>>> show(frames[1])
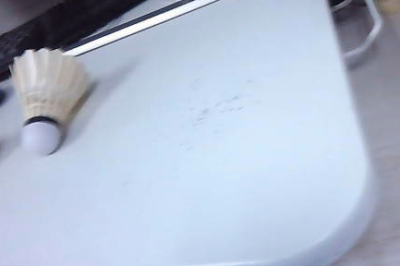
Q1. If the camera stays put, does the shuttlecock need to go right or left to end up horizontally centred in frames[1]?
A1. right

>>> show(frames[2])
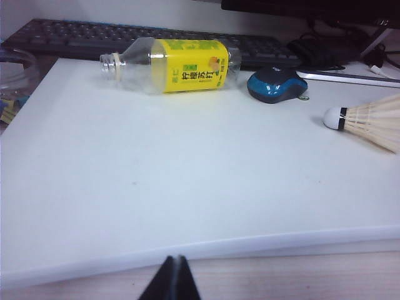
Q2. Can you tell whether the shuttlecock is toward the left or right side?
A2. right

